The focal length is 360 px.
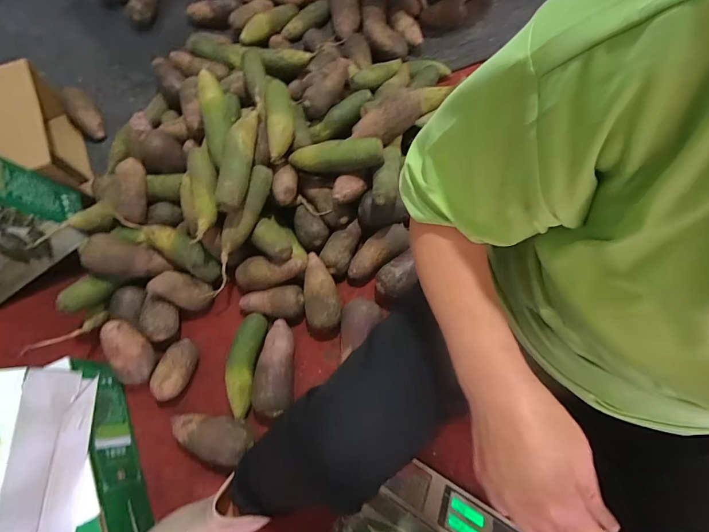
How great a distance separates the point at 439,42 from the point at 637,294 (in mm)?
1054

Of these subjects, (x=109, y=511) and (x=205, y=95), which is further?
(x=205, y=95)

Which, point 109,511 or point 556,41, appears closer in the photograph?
point 556,41

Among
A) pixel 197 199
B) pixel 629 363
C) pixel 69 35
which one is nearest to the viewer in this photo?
pixel 629 363

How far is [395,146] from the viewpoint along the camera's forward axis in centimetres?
79.4

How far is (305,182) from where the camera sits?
2.692 ft

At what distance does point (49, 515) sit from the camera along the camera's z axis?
1.665ft

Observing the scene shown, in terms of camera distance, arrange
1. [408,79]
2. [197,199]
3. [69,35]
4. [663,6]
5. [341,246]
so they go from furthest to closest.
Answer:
[69,35] → [408,79] → [341,246] → [197,199] → [663,6]

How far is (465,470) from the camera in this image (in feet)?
2.17

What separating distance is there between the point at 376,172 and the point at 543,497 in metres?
0.62

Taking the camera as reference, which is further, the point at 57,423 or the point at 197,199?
the point at 197,199

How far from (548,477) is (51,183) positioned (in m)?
0.96

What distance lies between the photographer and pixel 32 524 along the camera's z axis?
0.48 meters

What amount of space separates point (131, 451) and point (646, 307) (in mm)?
823

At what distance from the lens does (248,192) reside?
0.68m

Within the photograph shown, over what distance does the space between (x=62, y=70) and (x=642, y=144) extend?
148.0 centimetres

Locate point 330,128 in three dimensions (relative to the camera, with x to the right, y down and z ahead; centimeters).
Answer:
(-5.4, -31.1, 81.3)

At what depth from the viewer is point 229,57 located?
961mm

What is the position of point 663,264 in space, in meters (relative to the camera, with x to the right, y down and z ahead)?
(0.176, -0.001, 0.205)

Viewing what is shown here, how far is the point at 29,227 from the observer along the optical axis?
688 mm

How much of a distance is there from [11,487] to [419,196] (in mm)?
615

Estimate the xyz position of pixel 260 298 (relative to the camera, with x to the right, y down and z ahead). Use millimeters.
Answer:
(-197, 68, 748)

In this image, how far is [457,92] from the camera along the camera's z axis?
0.25 meters
